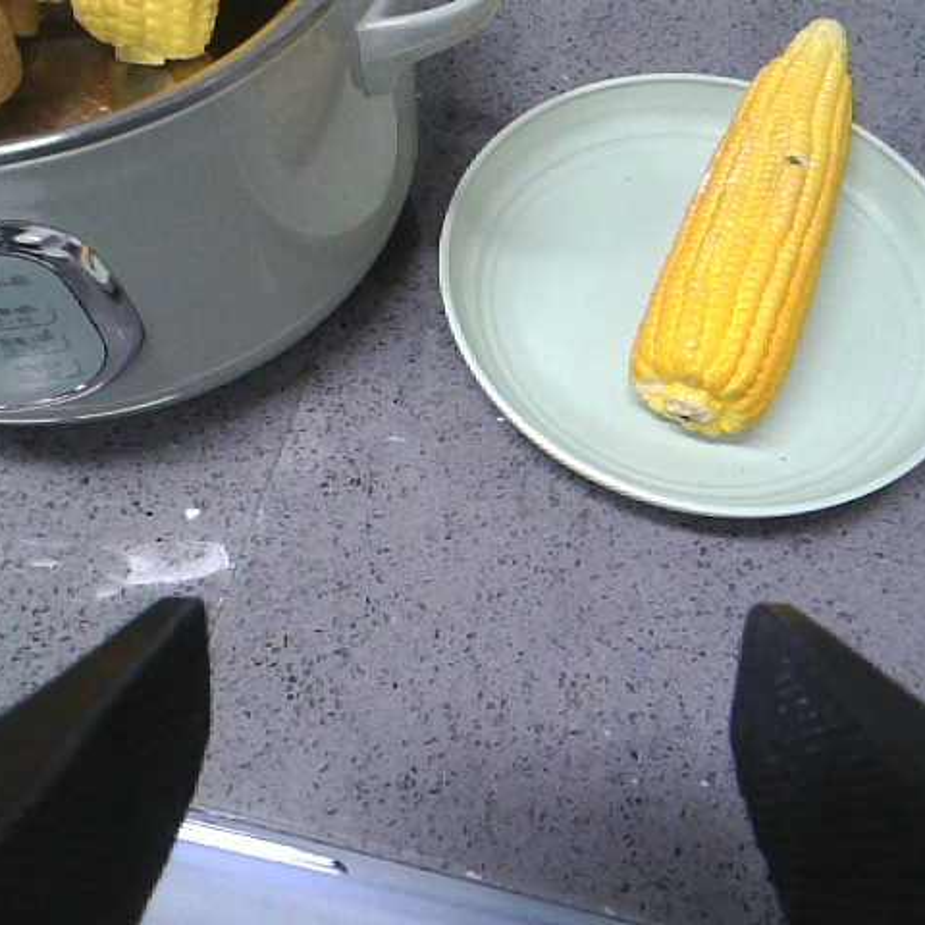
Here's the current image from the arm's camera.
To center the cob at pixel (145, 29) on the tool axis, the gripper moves 109 millimetres to the left and 81 millimetres up.
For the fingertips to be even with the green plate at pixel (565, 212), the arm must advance 282 millimetres.
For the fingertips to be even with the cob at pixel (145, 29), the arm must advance 246 millimetres.
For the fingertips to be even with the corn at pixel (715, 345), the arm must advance 192 millimetres.
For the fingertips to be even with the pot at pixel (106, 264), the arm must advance 148 millimetres.
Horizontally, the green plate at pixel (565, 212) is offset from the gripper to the right.
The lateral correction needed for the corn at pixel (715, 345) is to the right.
